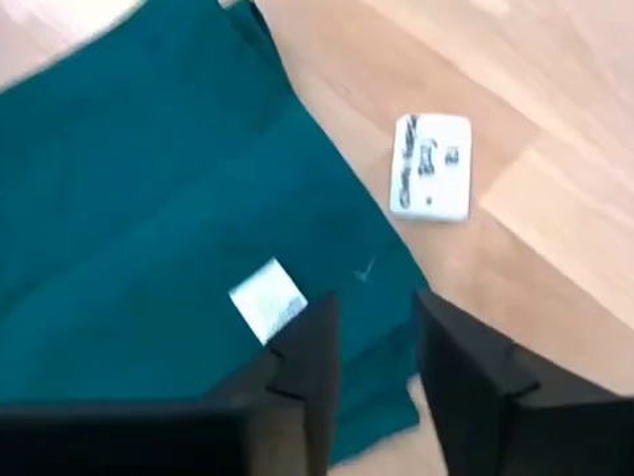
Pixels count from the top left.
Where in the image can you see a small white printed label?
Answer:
(432, 167)
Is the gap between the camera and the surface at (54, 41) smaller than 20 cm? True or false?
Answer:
False
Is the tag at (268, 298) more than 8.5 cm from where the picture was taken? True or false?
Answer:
True
